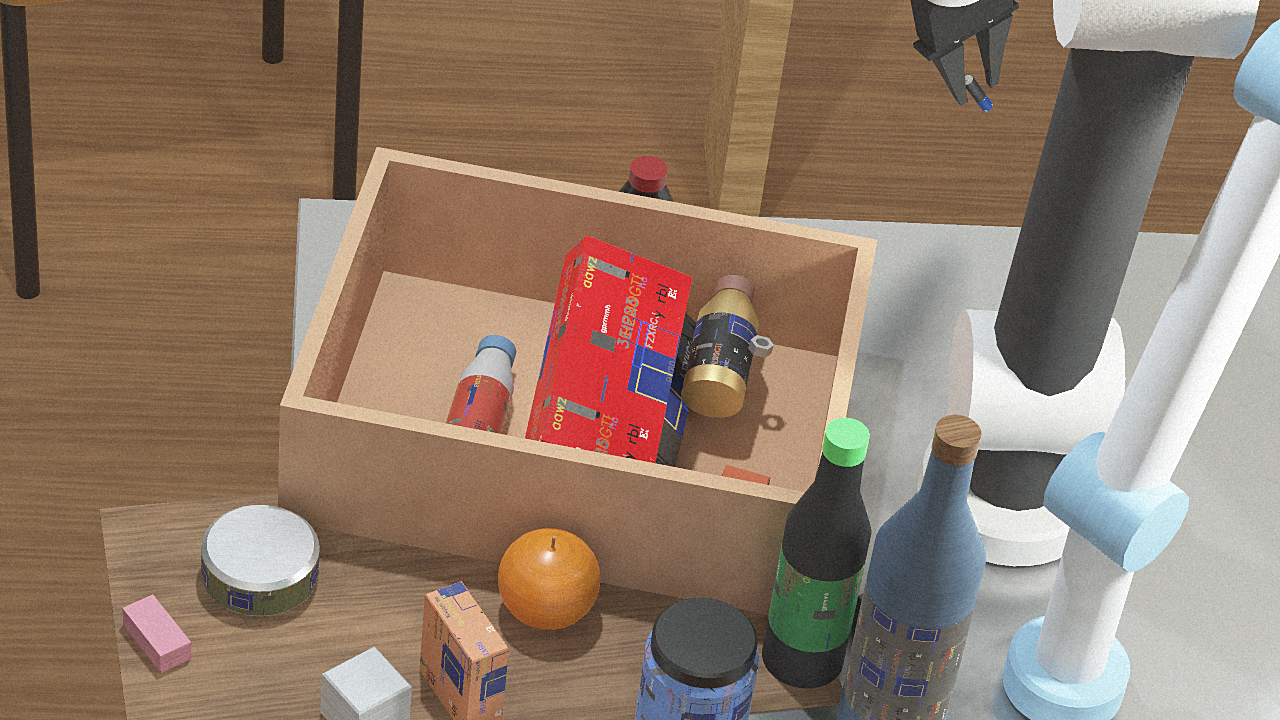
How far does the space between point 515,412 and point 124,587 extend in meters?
0.34

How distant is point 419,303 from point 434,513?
268 mm

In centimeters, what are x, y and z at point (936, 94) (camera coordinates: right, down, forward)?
(39.3, -35.2, 408.2)

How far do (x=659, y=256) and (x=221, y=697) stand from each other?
520mm

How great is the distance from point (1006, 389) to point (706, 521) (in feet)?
0.78

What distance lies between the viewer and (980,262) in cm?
258.2

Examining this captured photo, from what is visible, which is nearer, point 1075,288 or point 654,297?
point 1075,288

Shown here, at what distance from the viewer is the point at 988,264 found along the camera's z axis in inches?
101.63

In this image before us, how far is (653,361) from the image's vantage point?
228.0 centimetres

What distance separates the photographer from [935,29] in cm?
249.3

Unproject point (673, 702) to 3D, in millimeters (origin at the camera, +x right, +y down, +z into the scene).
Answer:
(23, 234, 2109)

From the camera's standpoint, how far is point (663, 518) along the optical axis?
222.0 centimetres

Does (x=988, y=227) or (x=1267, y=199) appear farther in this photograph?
(x=988, y=227)

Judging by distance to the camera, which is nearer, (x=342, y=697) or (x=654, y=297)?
(x=342, y=697)

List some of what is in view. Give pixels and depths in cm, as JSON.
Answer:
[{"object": "block", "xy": [156, 633], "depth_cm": 217.7}]

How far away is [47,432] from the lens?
347.9 centimetres

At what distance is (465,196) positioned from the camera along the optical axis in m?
2.43

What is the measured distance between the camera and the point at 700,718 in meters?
2.11
